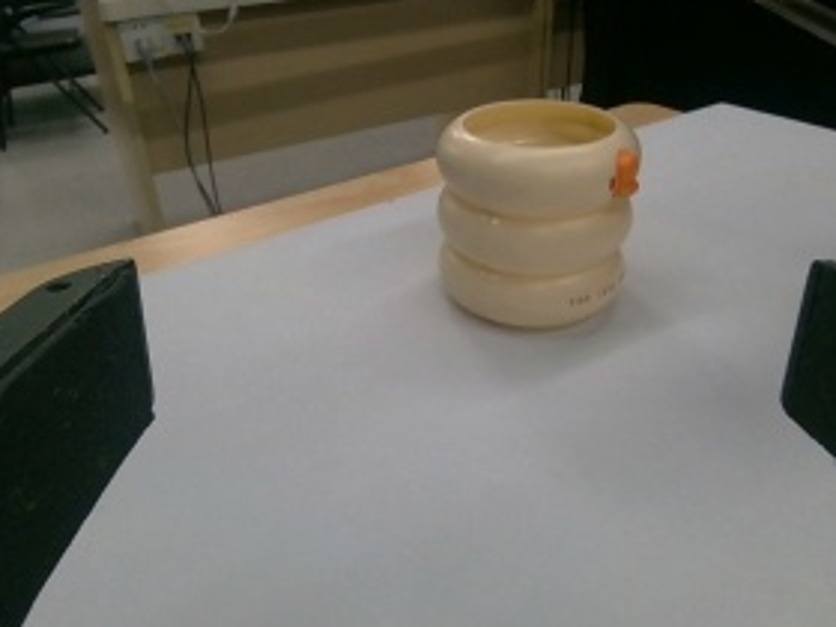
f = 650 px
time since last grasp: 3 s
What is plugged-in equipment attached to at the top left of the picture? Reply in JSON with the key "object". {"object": "power outlet"}
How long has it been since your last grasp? It has been 3 seconds since my last grasp.
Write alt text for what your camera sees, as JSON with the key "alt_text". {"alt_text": "A cream ring-shaped cup with a small orange decoration stands on a pale covered table, between two dark gripper fingers."}
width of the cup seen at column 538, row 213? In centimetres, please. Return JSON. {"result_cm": 9.7}
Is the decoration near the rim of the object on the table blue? No, it's orange.
